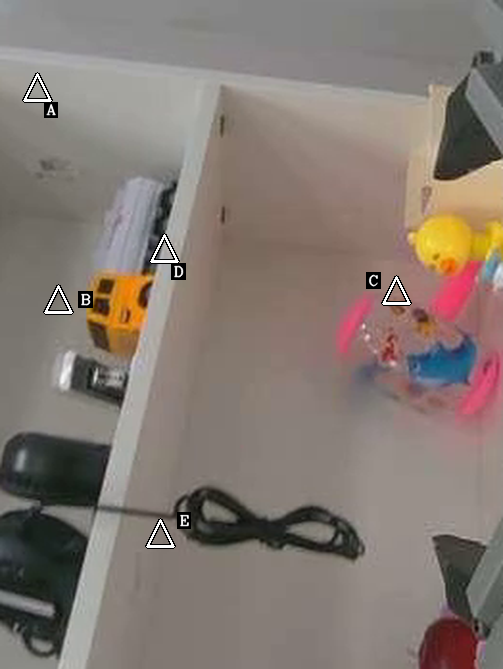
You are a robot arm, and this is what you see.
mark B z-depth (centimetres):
91.8
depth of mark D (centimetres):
65.8
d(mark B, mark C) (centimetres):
41.3
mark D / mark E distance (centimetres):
27.4
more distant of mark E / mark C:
mark C
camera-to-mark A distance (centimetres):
81.3
